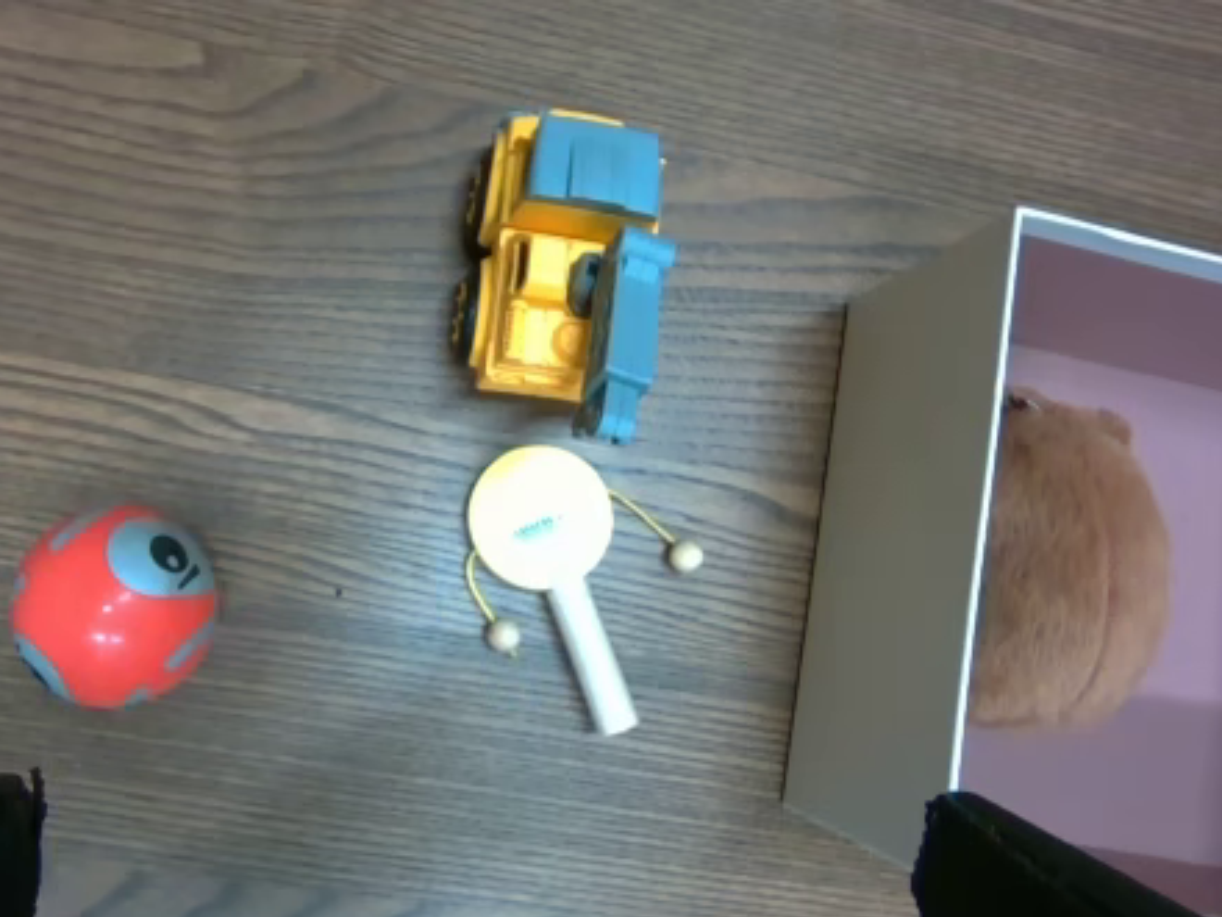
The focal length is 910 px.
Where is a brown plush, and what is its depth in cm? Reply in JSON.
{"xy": [1076, 587], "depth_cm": 25.9}
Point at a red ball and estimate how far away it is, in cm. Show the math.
Location: (112, 598)
Edges: (93, 513), (135, 703)
Apparent size = √((135 − 93)² + (703 − 513)²) = 195 px
Real size ≈ 5.5 cm
Depth = focal length × real size ÷ apparent size = 910 × 5.5 ÷ 195 = 25.7 cm
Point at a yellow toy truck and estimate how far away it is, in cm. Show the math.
Location: (565, 287)
Edges: (541, 395), (591, 119)
Apparent size = √((591 − 541)² + (395 − 119)²) = 280 px
Real size ≈ 8.4 cm
Depth = focal length × real size ÷ apparent size = 910 × 8.4 ÷ 280 = 27.3 cm
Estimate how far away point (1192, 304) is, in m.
0.294
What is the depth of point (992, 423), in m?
0.250
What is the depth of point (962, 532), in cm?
25.3
